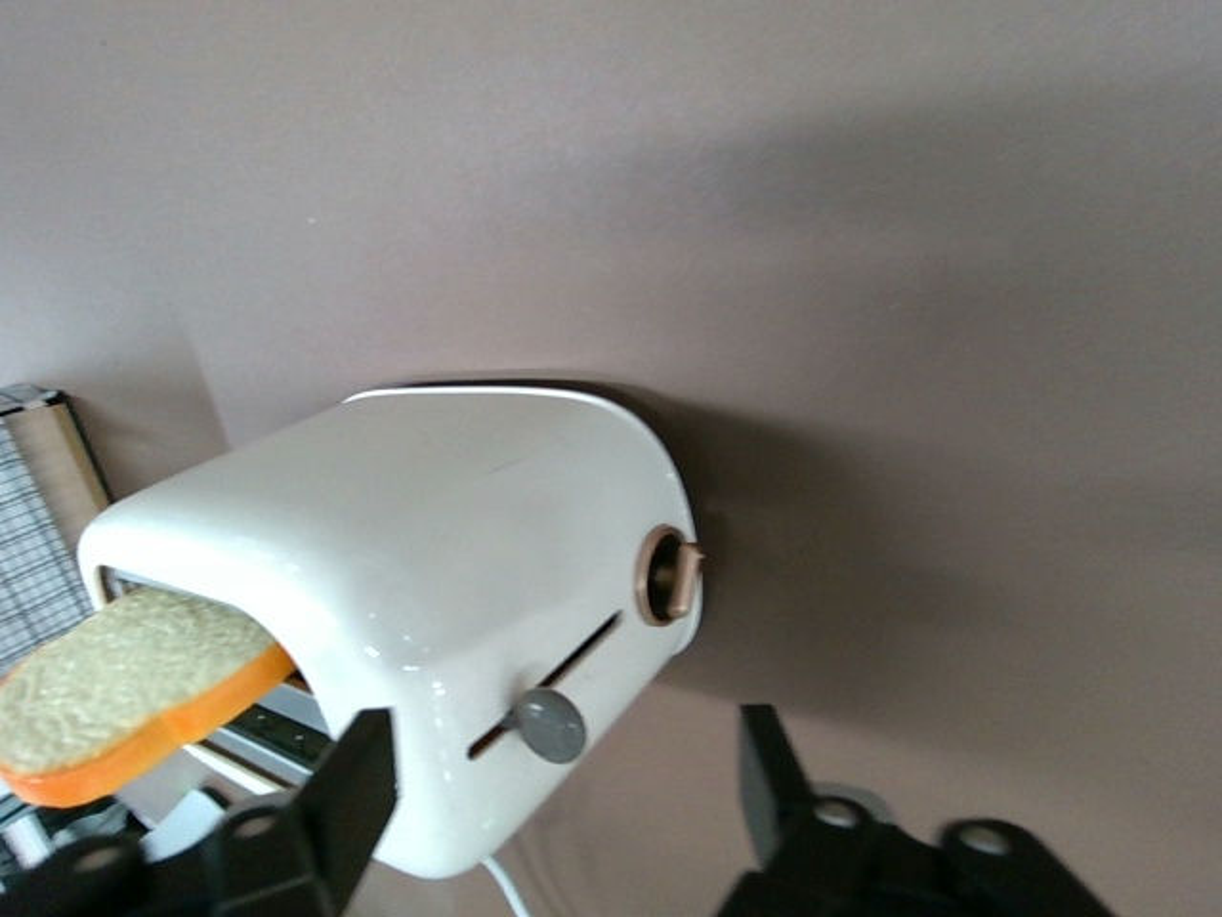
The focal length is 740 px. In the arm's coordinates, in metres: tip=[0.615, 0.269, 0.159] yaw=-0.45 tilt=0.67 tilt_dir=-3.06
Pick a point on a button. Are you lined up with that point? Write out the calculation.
Button: pixel (550, 725)
Going straight down, the gripper lands at: (836, 442)
Gap right in the picture ≈ -0.034 m
Gap up in the picture ≈ -0.047 m
Picture right, in the arm's axes = (cos(yaw), sin(yaw)) = (cos(-0.45), sin(-0.45)) = (0.900, -0.435)
Picture up, in the arm's axes = (-sin(yaw), cos(yaw)) = (0.435, 0.900)
Move = gap right · picture right + gap up · picture up = -0.034 · (0.900, -0.435) + (-0.047) · (0.435, 0.900) = (-0.051, -0.028) m
Target = tip + move = (0.615, 0.269) + (-0.051, -0.028) = (0.564, 0.241) m
Distance to move = √((-0.051)² + (-0.028)²) = 0.058 m
Lined up (within 0.02 m)? 0.058 ≥ 0.02, so no
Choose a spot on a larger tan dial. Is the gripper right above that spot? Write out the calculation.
Larger tan dial: pixel (671, 574)
Going straight down, the gripper lands at: (836, 442)
Gap right in the picture ≈ -0.046 m
Gap up in the picture ≈ -0.050 m
Picture right, in the arm's axes = (cos(yaw), sin(yaw)) = (cos(-0.45), sin(-0.45)) = (0.900, -0.435)
Picture up, in the arm's axes = (-sin(yaw), cos(yaw)) = (0.435, 0.900)
Move = gap right · picture right + gap up · picture up = -0.046 · (0.900, -0.435) + (-0.050) · (0.435, 0.900) = (-0.063, -0.025) m
Target = tip + move = (0.615, 0.269) + (-0.063, -0.025) = (0.552, 0.244) m
Distance to move = √((-0.063)² + (-0.025)²) = 0.068 m
Lined up (within 0.02 m)? 0.068 ≥ 0.02, so no
